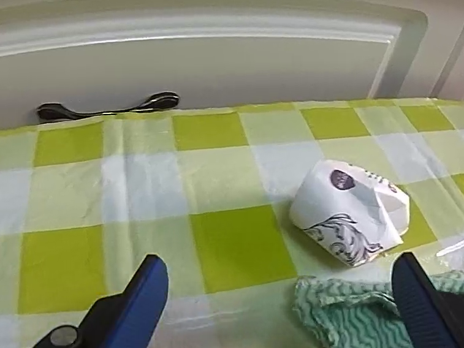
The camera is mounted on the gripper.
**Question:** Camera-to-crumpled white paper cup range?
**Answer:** 208 mm.

